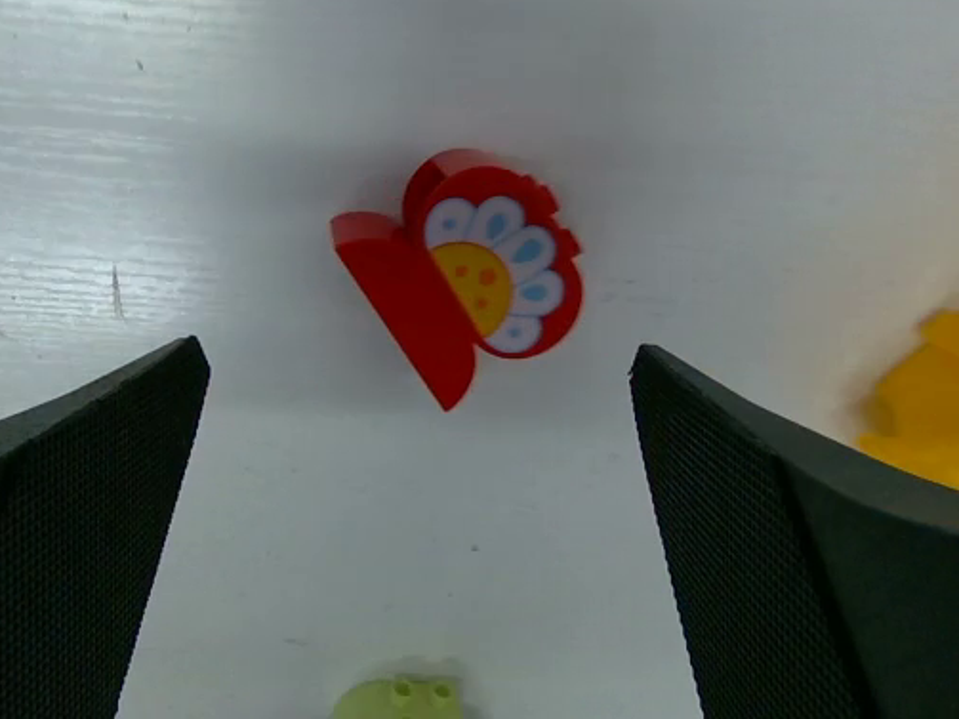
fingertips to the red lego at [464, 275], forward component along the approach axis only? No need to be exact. 0.06 meters
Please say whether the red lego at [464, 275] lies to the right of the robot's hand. yes
